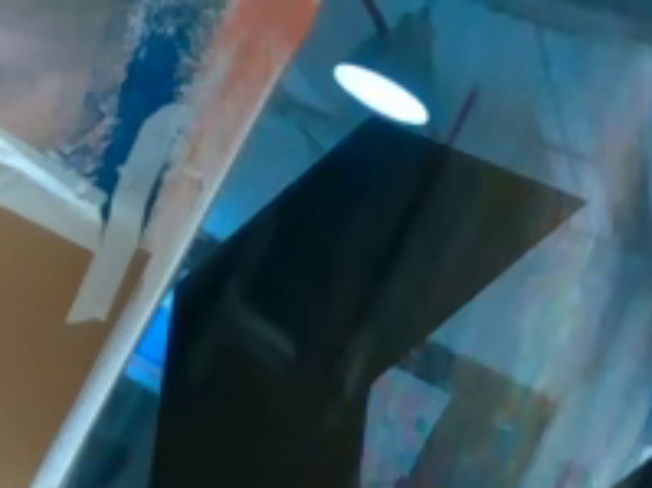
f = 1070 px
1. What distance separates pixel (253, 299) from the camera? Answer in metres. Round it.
0.93
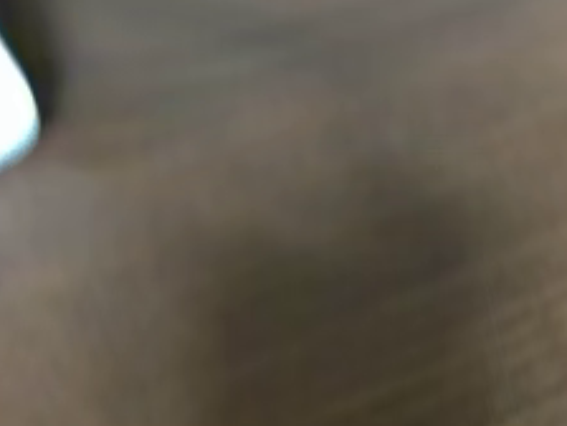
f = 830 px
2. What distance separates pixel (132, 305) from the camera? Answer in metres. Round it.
0.20
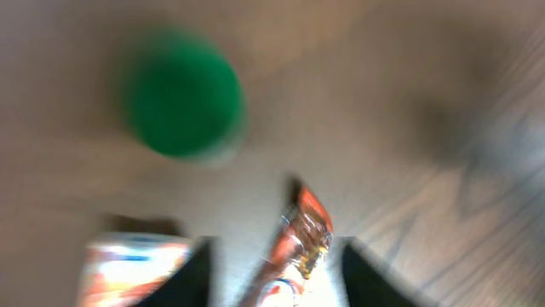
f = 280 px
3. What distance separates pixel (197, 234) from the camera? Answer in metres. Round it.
0.22
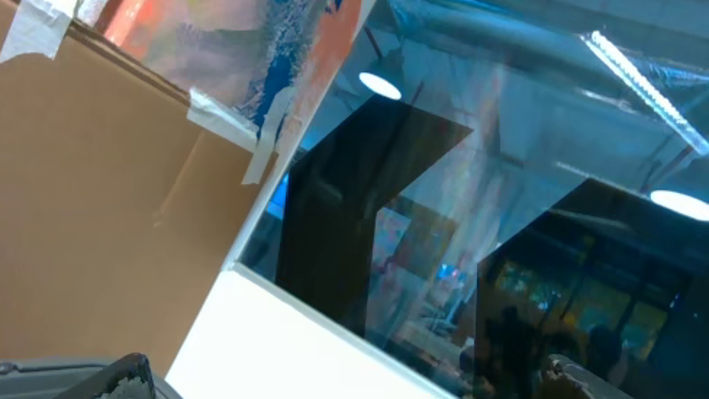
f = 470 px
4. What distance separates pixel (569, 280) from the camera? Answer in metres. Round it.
0.75
